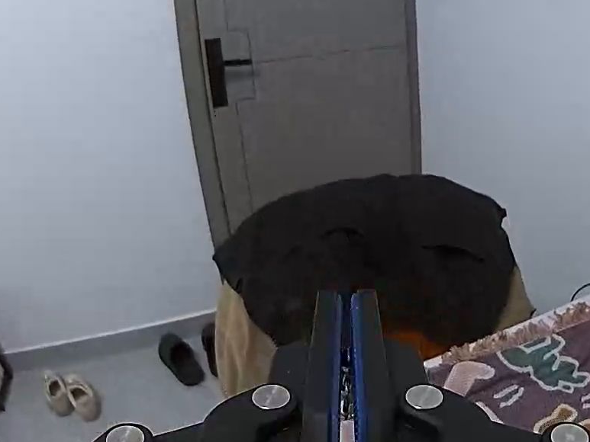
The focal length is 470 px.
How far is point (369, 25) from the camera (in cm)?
170.5
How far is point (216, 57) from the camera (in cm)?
151.7
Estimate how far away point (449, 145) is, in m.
1.74
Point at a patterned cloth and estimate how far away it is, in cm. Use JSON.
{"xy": [573, 376], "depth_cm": 53.8}
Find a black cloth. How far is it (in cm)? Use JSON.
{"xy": [424, 241], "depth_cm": 74.7}
